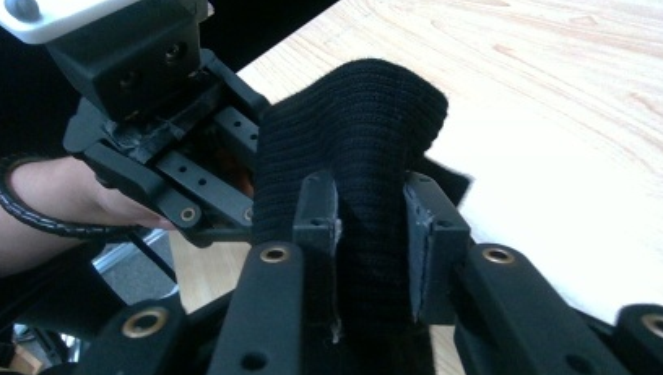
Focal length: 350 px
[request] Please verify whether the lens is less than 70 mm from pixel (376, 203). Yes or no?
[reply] No.
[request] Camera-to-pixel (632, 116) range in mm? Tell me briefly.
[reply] About 227 mm.
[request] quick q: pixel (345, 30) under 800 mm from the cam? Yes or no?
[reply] Yes.
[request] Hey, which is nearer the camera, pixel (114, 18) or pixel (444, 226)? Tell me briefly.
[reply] That would be pixel (444, 226).
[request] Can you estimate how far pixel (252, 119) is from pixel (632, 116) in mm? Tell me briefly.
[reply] The distance is about 240 mm.
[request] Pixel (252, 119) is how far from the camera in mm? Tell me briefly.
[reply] That's 169 mm.
